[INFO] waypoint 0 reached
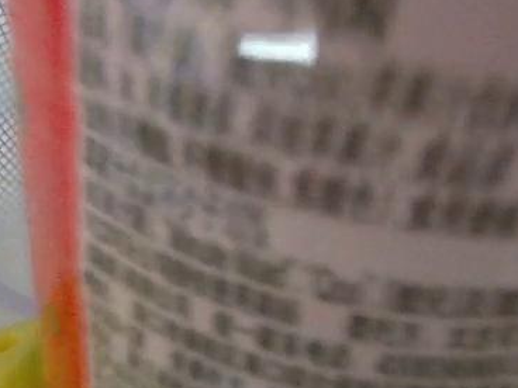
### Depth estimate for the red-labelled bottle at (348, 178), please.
5.0 centimetres.

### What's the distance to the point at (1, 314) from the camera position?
30.5 centimetres.

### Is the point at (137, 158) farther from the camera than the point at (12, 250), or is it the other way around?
The point at (12, 250).

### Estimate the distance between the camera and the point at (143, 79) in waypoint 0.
4.9 centimetres.

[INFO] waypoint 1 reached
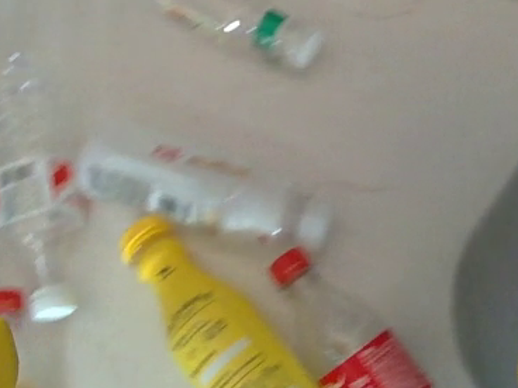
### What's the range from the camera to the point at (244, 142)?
48.3 centimetres.

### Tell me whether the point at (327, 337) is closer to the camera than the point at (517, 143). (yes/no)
Yes.

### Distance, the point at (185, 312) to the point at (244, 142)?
16.5 centimetres.

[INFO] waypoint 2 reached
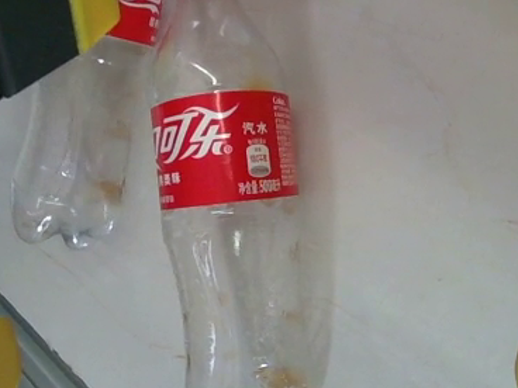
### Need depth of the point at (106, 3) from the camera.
24.9 centimetres.

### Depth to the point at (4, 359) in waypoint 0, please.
7.7 centimetres.

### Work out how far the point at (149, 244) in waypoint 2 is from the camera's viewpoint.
32.2 centimetres.

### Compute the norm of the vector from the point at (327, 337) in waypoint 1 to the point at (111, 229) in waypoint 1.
20.5 centimetres.

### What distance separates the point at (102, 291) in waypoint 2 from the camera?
34.7 centimetres.

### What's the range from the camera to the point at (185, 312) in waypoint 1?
38.2 centimetres.

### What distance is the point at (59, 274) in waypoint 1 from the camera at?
46.1 centimetres.

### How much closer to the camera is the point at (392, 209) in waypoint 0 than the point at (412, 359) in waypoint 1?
32.5 centimetres.

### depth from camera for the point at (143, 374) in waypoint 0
6.3 centimetres.

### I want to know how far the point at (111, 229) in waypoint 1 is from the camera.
47.2 centimetres.

